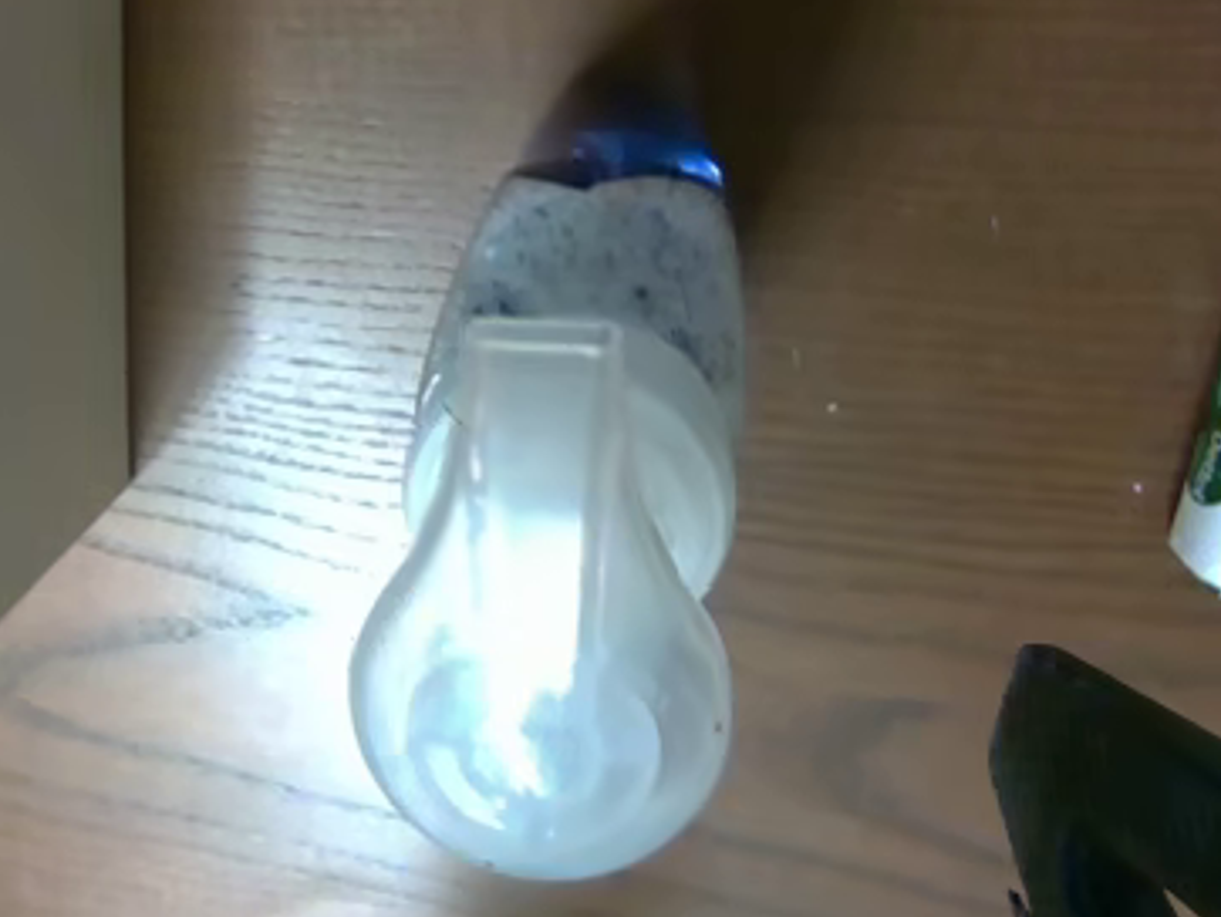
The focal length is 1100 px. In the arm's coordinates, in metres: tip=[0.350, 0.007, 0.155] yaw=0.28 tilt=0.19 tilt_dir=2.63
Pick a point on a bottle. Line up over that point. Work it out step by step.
Bottle: at (564, 571)
Where the gripper would land: (450, 718)
Offset right in the image ≈ 0.009 m
Offset up in the image ≈ 0.016 m
Image right, in the arm's axes = (cos(yaw), sin(yaw)) = (cos(0.28), sin(0.28)) = (0.961, 0.276)
Image up, in the arm's axes = (-sin(yaw), cos(yaw)) = (-0.276, 0.961)
Move = offset right * image right + offset up * image up = 0.009 * (0.961, 0.276) + 0.016 * (-0.276, 0.961) = (0.004, 0.018) m
Target = tip + move = (0.350, 0.007) + (0.004, 0.018) = (0.354, 0.025) m
Length of the move = sqrt(0.004^2 + 0.018^2) = 0.018 m
Already lined up (within 0.02 m)? 0.018 < 0.02, so yes
